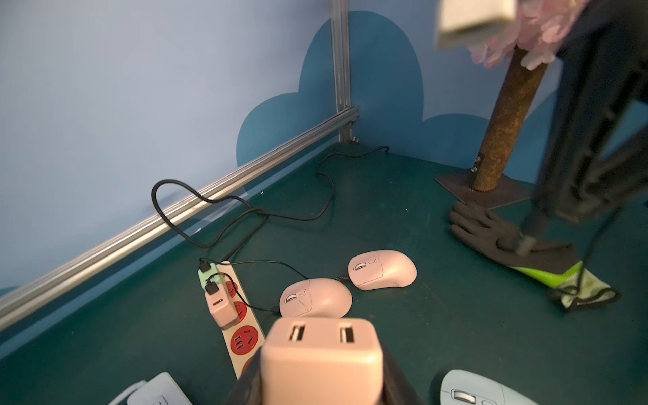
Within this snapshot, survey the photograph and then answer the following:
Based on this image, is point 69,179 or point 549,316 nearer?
point 549,316

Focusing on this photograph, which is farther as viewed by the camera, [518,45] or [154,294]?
[154,294]

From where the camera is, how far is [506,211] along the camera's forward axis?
436mm

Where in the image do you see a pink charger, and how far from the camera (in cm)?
[320,346], 7.3 cm

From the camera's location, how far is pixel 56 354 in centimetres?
34.1

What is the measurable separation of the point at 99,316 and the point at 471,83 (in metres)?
0.852

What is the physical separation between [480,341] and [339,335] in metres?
0.306

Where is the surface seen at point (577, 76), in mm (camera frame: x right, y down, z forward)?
(122, -64, 108)

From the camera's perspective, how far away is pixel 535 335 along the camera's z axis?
0.930ft

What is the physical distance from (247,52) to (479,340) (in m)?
0.620

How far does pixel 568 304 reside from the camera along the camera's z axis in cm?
29.4

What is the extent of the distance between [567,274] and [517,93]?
0.265 m

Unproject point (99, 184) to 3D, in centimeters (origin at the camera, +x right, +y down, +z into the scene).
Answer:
(-36.8, -5.6, 37.7)

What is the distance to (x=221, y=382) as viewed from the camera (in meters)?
0.288

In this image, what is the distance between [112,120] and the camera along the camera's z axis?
36.2 cm

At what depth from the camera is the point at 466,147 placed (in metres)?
0.581

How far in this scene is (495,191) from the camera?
478mm
